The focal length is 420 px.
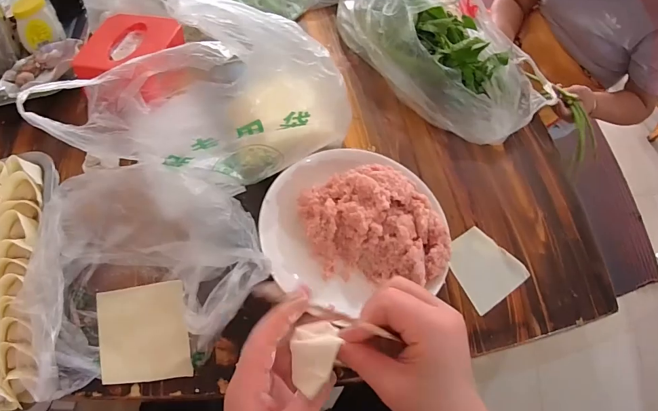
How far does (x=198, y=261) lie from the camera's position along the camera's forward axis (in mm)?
372

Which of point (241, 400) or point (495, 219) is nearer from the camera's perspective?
point (241, 400)

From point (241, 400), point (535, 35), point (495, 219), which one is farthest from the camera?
point (535, 35)

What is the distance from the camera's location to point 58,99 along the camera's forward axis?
0.47m

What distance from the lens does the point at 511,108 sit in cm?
56.6

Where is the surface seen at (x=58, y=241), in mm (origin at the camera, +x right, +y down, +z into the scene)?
(-237, 30, 310)

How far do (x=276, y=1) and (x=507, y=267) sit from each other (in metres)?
0.49

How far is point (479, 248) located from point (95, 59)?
515 mm

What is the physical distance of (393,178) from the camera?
421mm

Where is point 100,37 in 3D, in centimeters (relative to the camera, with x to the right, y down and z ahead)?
(-29.1, -23.0, 45.8)

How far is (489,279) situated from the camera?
0.45 meters

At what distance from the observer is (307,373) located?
0.875 ft

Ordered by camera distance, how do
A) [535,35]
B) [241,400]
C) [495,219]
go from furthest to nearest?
[535,35] → [495,219] → [241,400]

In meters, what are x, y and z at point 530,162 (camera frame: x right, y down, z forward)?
(0.305, -0.066, 0.571)

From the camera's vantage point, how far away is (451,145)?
54.9 centimetres

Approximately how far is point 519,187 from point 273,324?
1.349 feet

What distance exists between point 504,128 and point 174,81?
0.44 metres

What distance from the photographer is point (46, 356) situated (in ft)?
0.83

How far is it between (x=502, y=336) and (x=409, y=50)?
0.36 m

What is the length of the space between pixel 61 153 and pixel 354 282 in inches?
15.27

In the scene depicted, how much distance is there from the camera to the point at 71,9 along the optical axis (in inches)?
22.27

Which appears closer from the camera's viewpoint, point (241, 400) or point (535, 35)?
point (241, 400)
